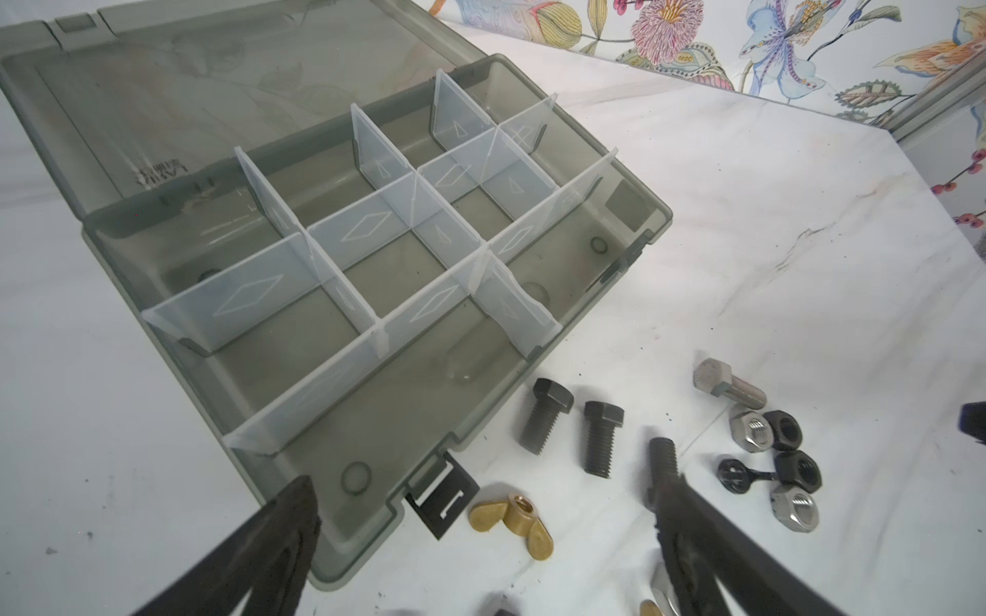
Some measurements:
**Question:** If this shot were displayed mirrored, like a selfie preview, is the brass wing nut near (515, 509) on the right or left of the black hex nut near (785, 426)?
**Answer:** right

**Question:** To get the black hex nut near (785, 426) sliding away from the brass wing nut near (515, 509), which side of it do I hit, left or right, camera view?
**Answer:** left

